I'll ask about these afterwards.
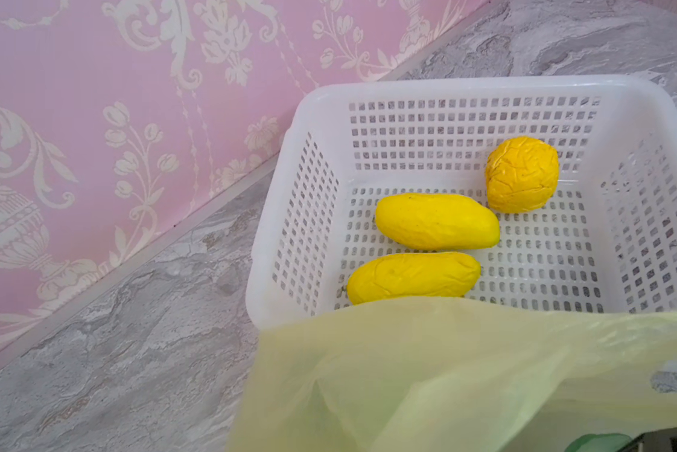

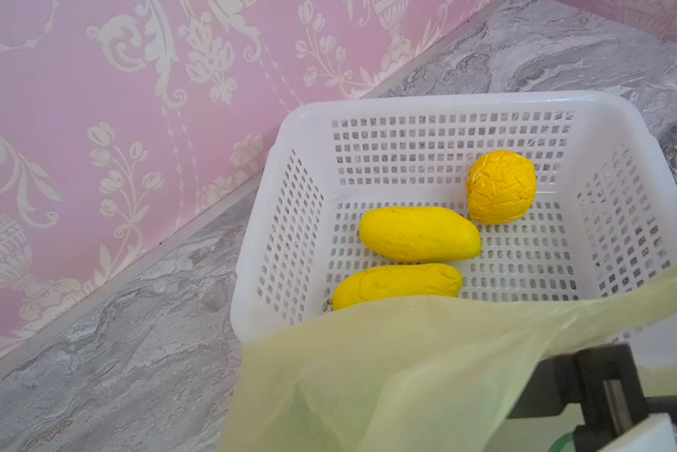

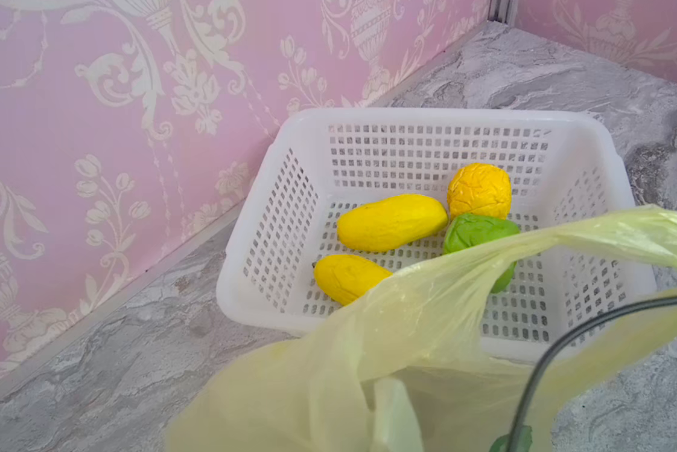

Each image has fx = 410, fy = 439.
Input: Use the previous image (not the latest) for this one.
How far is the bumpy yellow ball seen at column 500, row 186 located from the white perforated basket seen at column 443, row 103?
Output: 10.0 centimetres
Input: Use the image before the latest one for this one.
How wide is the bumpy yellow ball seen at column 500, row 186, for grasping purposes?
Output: 6.9 centimetres
